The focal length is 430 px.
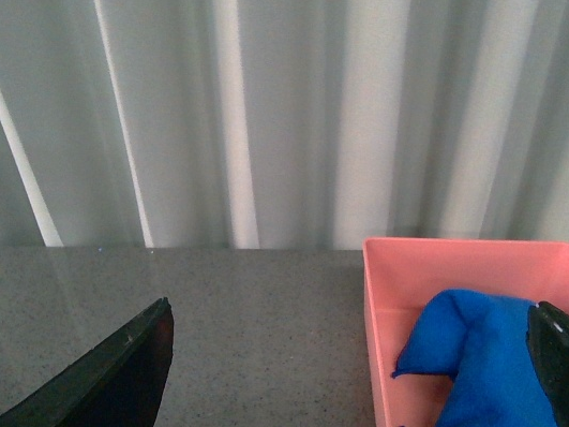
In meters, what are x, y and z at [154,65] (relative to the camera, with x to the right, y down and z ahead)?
(-0.168, -0.192, 0.565)

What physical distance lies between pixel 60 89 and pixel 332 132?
14.99 inches

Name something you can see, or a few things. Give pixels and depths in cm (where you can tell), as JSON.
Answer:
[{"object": "desktop", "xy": [233, 352], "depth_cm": 49.4}, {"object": "bright blue towel", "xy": [484, 384], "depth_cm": 35.5}, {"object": "bin", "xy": [468, 258]}]

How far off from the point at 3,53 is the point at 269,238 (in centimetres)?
42.9

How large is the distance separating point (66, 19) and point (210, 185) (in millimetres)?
291

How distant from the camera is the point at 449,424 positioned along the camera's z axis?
35.3 centimetres

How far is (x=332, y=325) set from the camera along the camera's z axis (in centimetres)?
52.8

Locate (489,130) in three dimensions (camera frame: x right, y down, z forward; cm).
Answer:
(27.6, -11.2, 56.0)

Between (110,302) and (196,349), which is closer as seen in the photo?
(196,349)

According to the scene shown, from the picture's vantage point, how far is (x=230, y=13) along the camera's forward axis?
19.99 inches

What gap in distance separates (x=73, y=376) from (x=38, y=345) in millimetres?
523

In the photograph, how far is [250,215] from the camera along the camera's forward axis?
0.655m

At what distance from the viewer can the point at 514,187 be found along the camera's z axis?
64.5 cm

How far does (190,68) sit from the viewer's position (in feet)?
1.940

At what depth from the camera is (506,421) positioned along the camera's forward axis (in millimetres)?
330

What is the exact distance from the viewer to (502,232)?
691mm

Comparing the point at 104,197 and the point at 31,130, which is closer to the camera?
the point at 31,130

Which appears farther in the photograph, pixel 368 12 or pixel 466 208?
pixel 466 208
